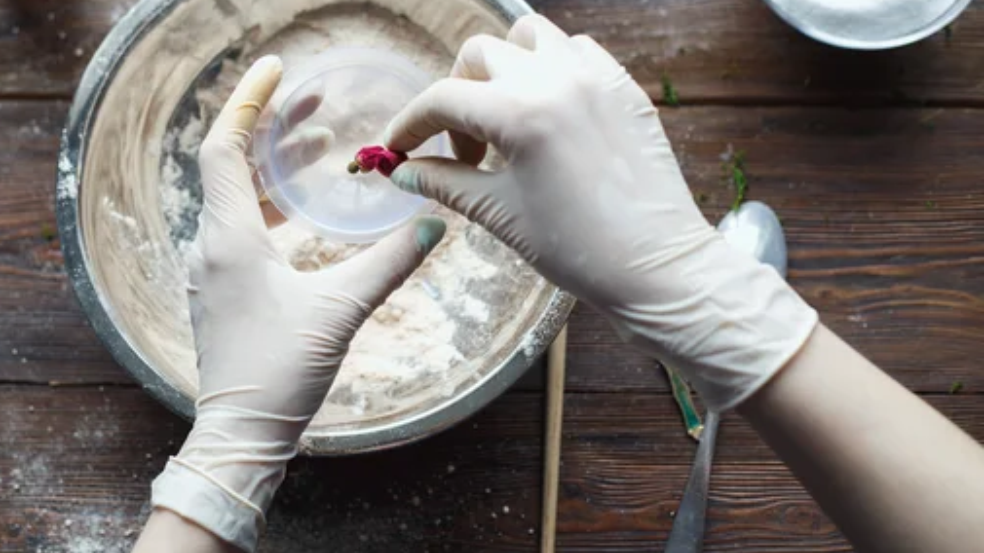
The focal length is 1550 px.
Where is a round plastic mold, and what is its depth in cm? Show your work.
Position in the image: (336, 135)
Edges: (324, 236), (353, 49)
Apparent size = √((353 - 324)² + (236 - 49)²) = 189 px
Physical size ≈ 8.7 cm
Distance from the camera = focal length · physical size / apparent size = 1550 · 8.7 / 189 = 71.3 cm
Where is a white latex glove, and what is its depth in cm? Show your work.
Position in the image: (601, 203)
Edges: (456, 67), (776, 370)
Apparent size = √((776 - 456)² + (370 - 67)²) = 441 px
Physical size ≈ 17.5 cm
Distance from the camera = focal length · physical size / apparent size = 1550 · 17.5 / 441 = 61.5 cm
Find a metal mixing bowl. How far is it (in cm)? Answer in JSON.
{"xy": [197, 57], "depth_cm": 74.4}
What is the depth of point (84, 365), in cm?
75.4
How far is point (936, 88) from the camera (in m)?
0.771
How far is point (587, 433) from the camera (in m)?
0.744
